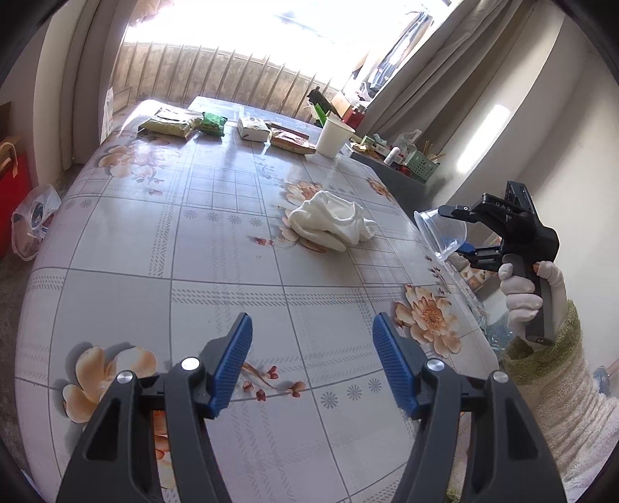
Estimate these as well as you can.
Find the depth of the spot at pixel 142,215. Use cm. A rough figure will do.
Around 19 centimetres.

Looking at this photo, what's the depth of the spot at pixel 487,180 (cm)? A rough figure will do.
Looks like 114 centimetres.

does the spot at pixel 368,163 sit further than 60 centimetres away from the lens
yes

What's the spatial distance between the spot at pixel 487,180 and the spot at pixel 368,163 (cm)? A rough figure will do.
Around 87 centimetres.

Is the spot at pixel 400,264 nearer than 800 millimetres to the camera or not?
yes

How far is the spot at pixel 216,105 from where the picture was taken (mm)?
I'd estimate 629 millimetres.

